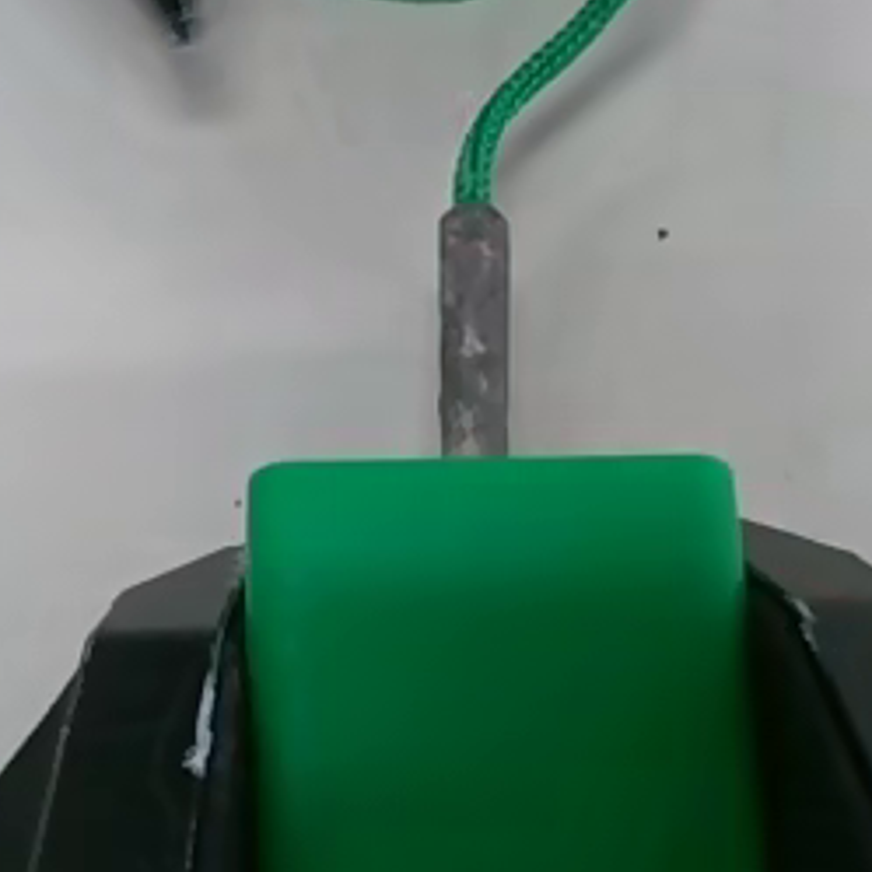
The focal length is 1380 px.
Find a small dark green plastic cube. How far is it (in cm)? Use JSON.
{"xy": [492, 712], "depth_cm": 7.5}
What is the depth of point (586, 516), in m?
0.077
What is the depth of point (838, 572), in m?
0.080
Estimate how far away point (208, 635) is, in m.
0.076
